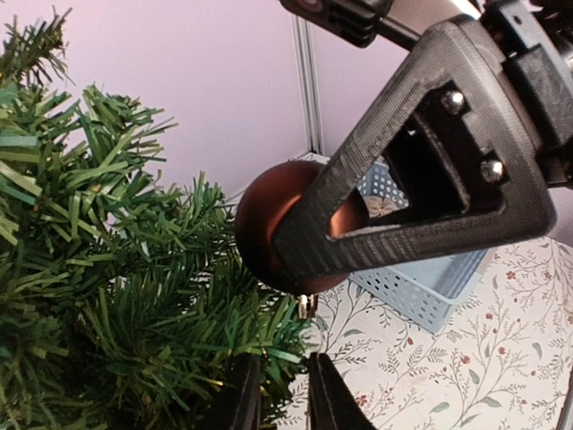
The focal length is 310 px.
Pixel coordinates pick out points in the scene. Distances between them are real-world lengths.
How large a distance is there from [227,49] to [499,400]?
0.742 m

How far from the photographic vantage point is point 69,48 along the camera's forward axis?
356 mm

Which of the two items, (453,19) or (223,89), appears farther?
(223,89)

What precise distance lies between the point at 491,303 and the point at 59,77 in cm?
74.7

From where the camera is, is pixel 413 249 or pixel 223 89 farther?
pixel 223 89

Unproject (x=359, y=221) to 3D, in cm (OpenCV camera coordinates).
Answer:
(2.4, 0.3, 9.3)

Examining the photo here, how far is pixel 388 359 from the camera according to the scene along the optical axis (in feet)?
1.097

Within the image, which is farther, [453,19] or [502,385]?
[502,385]

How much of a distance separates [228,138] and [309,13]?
55.3 centimetres

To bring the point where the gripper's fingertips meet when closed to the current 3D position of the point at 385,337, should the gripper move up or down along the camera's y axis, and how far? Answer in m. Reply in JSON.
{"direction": "down", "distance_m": 0.113}

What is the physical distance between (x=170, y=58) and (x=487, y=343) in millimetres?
684

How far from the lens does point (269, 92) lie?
689mm

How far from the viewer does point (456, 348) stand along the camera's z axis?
0.323 m

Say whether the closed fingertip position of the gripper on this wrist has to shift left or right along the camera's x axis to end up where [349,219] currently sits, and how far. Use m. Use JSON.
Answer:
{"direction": "right", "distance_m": 0.019}

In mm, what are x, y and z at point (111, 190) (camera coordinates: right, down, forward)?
(-55, -7, 87)

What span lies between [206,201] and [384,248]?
0.097 metres

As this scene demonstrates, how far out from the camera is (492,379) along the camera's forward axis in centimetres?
27.5

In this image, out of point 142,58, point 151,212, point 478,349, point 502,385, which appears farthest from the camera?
point 142,58

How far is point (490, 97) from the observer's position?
0.062 m

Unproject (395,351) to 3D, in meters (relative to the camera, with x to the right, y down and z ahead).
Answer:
(0.141, 0.178, 0.341)

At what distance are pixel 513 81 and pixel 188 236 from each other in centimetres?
13.9

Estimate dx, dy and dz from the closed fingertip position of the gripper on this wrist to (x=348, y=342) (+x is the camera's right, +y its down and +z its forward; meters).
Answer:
(0.084, 0.118, 0.271)

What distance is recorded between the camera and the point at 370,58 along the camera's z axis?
60.9cm

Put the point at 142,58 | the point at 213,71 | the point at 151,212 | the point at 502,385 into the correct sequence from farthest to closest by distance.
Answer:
the point at 213,71 > the point at 142,58 > the point at 502,385 > the point at 151,212

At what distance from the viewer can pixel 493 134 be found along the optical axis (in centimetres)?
6.4

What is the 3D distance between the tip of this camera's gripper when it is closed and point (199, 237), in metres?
0.075

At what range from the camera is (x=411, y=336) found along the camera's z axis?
0.353 meters
